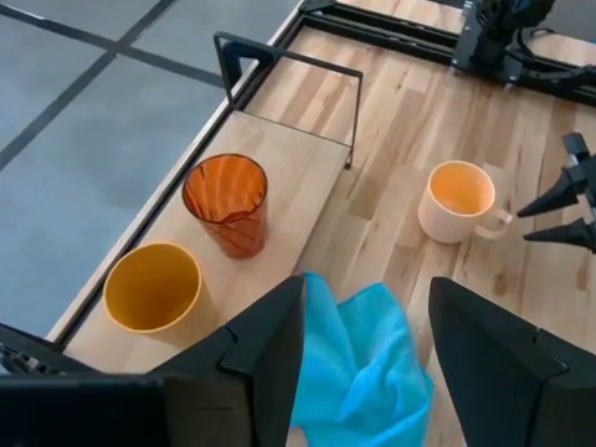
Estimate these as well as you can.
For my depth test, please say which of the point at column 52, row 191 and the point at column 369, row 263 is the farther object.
the point at column 52, row 191
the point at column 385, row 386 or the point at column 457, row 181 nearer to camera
the point at column 385, row 386
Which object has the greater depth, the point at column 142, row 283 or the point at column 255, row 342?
the point at column 142, row 283
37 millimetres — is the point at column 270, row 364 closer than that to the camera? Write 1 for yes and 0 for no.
0
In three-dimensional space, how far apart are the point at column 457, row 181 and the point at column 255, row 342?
528 millimetres
